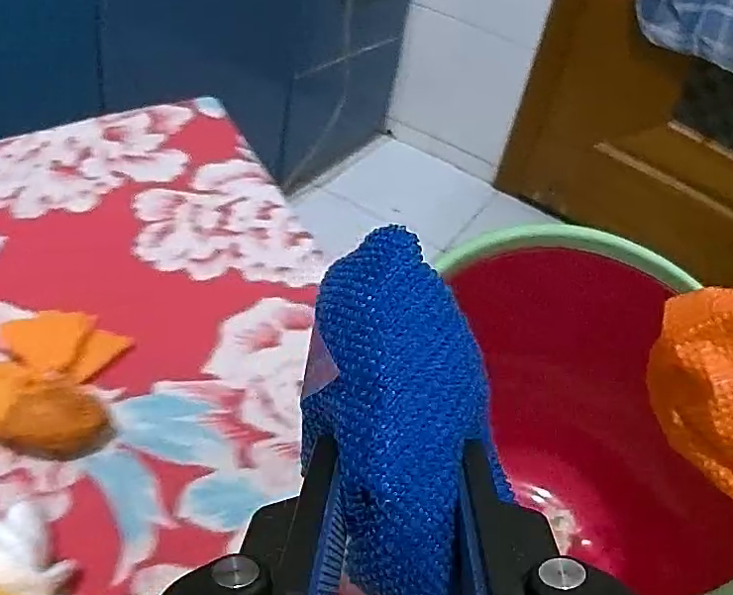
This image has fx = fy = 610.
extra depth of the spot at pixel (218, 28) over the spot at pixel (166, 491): 22.8 inches.
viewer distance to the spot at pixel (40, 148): 13.5 inches.
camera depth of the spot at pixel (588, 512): 18.6 inches.
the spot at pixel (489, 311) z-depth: 15.1 inches.
